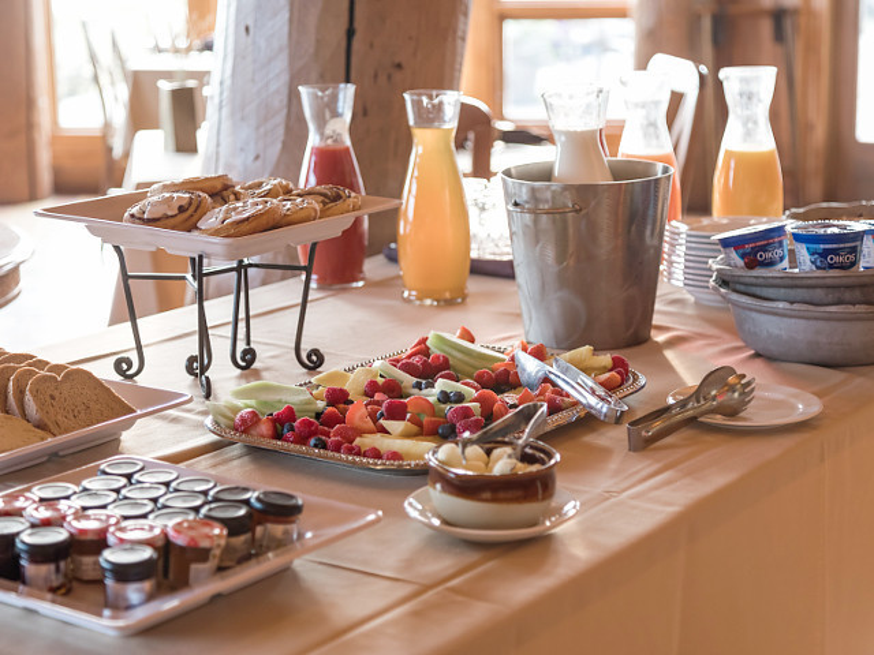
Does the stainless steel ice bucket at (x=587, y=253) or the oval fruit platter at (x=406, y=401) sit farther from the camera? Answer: The stainless steel ice bucket.
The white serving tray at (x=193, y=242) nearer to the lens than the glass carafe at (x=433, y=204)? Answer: Yes.
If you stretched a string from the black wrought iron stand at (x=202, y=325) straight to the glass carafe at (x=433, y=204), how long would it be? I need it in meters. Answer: 0.49 m.
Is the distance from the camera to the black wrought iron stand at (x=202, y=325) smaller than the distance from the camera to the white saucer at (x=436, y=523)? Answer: No.
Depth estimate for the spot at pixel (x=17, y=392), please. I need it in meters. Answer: 1.69 m.
